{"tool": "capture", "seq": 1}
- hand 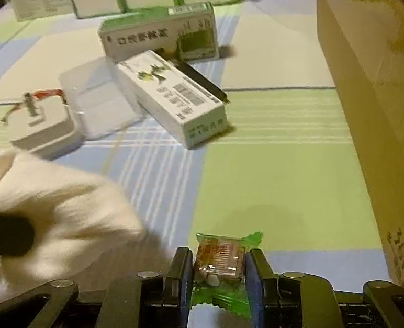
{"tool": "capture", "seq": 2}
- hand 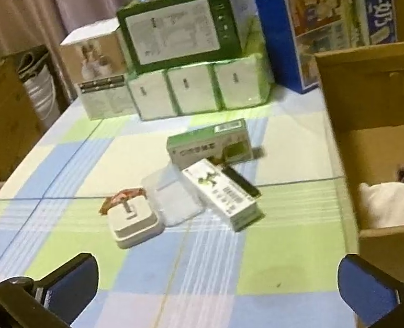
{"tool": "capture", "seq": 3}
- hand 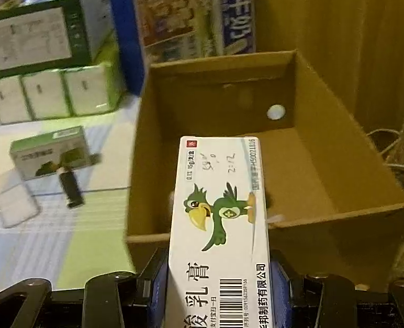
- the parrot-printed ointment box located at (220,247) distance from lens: 13.5 centimetres
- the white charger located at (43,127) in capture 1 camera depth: 30.9 centimetres
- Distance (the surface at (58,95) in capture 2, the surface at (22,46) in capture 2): 37.5 centimetres
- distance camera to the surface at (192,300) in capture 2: 39.5 centimetres
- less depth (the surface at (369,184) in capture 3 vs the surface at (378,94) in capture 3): The surface at (369,184) in capture 3
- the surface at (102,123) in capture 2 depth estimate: 82.0 centimetres
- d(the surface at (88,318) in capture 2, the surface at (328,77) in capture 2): 43.5 centimetres
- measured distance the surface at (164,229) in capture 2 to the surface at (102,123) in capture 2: 39.5 centimetres
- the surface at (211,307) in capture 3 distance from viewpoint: 12.0 centimetres
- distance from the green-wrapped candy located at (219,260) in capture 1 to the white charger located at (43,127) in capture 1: 23.1 centimetres
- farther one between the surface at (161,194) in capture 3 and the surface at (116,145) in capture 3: The surface at (116,145) in capture 3
